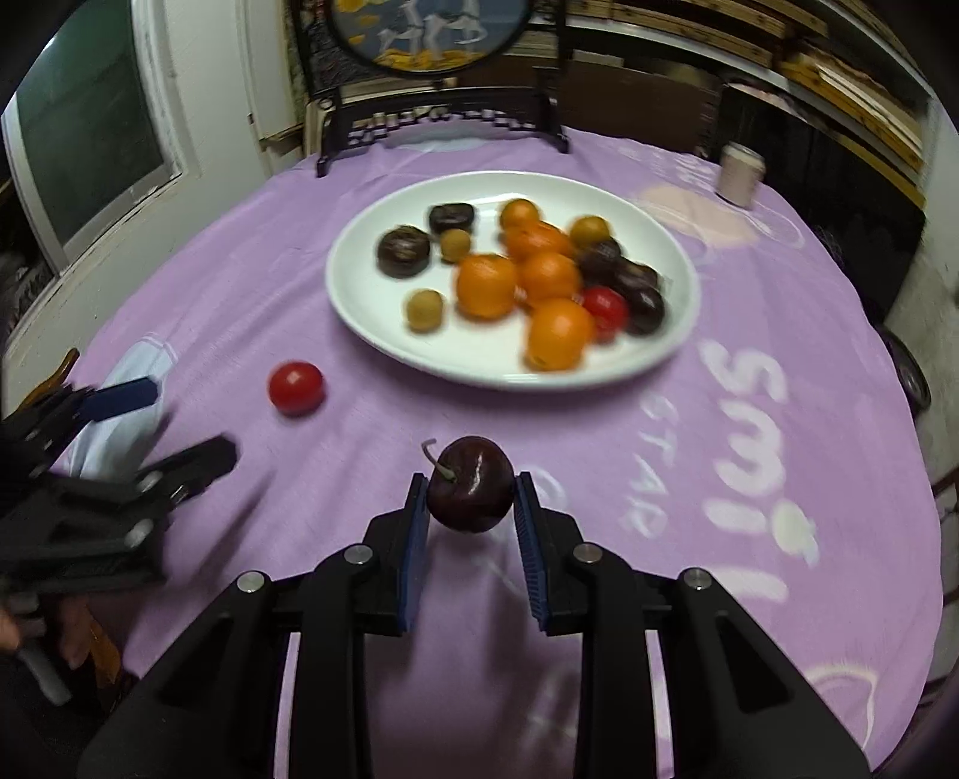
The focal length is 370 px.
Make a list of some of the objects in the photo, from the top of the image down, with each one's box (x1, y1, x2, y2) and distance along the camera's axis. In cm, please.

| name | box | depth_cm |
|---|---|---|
| white cylindrical container | [716, 143, 765, 209] | 33.7 |
| white plate | [325, 171, 701, 390] | 23.2 |
| orange fruit | [499, 198, 541, 231] | 25.1 |
| dark brown dried mushroom | [428, 203, 475, 236] | 26.5 |
| orange fruit | [569, 216, 611, 249] | 23.9 |
| orange fruit | [503, 221, 575, 263] | 22.6 |
| dark brown dried mushroom | [376, 225, 431, 278] | 23.9 |
| green olive | [439, 229, 472, 264] | 24.9 |
| dark brown dried mushroom | [575, 238, 623, 287] | 21.5 |
| orange fruit | [519, 252, 582, 308] | 20.4 |
| orange fruit | [455, 254, 518, 320] | 20.4 |
| dark brown dried mushroom | [612, 259, 661, 300] | 22.0 |
| red cherry tomato | [582, 286, 629, 342] | 19.3 |
| green olive | [405, 289, 445, 333] | 20.6 |
| orange fruit | [525, 298, 595, 371] | 17.8 |
| red cherry tomato | [269, 361, 325, 416] | 18.0 |

